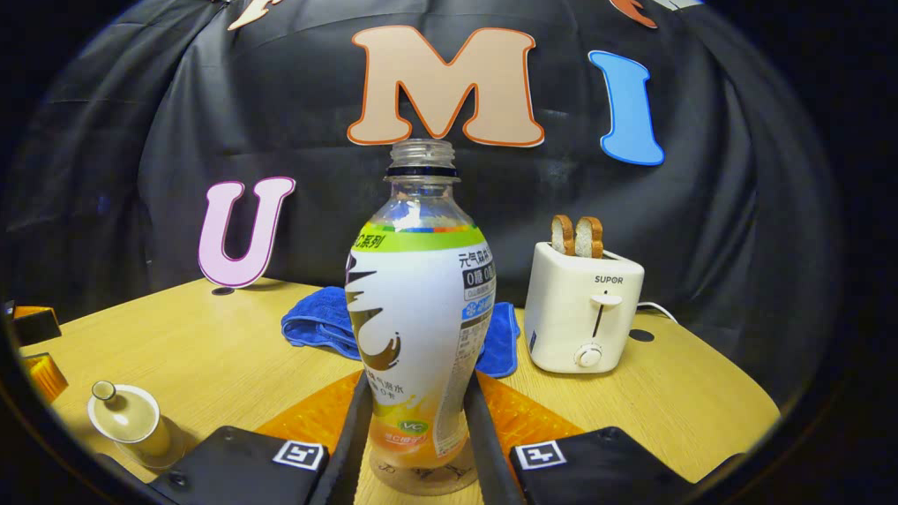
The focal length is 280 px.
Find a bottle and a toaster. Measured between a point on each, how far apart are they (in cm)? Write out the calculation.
Bottle: pixel (418, 289), depth ≈ 9.2 cm
Toaster: pixel (583, 293), depth ≈ 28.6 cm
Difference in the image plane ≈ 19.4 cm
Depth difference = 28.6 - 9.2 = 19.4 cm
Total distance = √(difference in the image plane² + depth difference²) = √(19.4² + 19.4²) = 27.4 cm
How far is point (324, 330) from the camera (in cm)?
38.5
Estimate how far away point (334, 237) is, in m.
0.629
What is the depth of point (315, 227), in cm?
62.7
